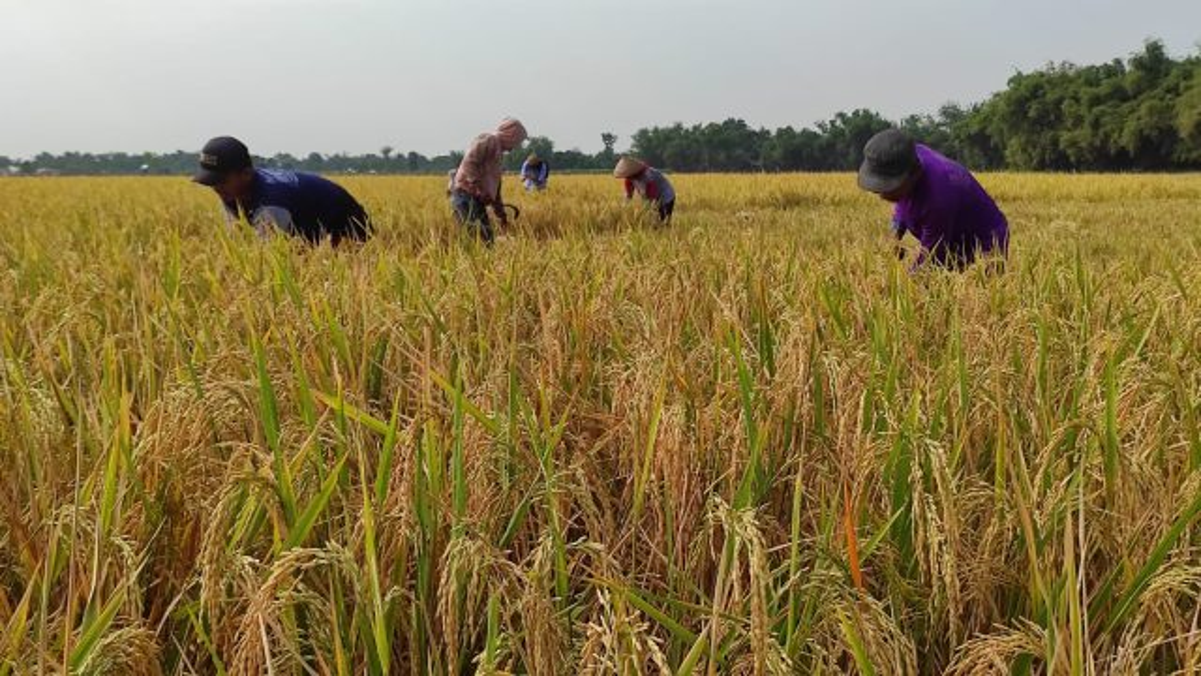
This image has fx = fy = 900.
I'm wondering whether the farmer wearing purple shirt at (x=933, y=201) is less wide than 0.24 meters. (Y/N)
N
